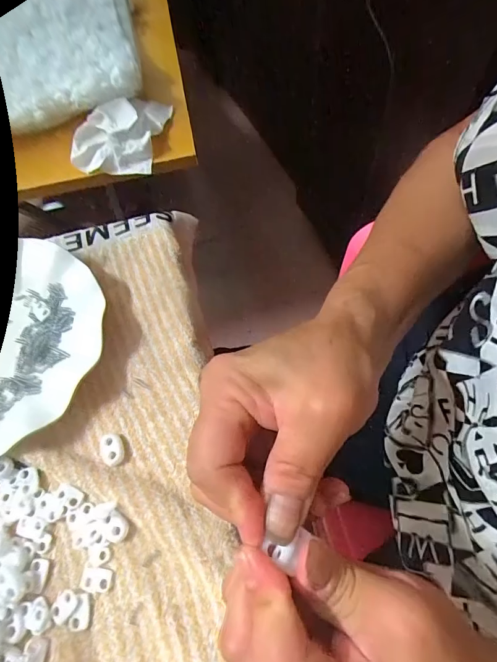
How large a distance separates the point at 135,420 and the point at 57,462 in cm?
5.7

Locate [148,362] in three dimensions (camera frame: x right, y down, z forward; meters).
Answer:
(-0.078, 0.025, 0.302)

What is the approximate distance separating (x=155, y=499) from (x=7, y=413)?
5.22 inches

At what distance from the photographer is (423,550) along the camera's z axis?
0.27 meters

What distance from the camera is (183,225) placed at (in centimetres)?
38.5

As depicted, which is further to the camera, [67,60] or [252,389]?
[67,60]

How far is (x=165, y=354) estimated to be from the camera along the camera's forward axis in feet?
1.00

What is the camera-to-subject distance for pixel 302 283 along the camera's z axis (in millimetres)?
900

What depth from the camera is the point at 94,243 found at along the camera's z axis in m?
0.36

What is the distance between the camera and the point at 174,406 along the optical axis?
0.28 metres

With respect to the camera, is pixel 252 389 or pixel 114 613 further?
pixel 114 613

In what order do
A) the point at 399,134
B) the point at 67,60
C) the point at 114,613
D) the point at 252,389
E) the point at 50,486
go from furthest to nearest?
1. the point at 399,134
2. the point at 67,60
3. the point at 50,486
4. the point at 114,613
5. the point at 252,389

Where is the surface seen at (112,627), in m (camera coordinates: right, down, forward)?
(-0.081, 0.177, 0.229)

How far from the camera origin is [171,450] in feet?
0.89

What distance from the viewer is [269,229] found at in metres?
0.81

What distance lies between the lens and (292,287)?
2.975 feet

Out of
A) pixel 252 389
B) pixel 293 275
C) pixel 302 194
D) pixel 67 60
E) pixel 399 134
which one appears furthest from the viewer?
pixel 293 275

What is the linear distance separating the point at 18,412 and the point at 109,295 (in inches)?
4.48

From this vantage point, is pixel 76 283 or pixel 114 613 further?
pixel 76 283

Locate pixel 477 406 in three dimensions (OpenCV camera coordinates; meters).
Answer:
(0.114, 0.037, 0.191)

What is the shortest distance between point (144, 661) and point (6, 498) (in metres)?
0.14

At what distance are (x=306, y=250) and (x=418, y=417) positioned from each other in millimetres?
630

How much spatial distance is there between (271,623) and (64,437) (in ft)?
0.67
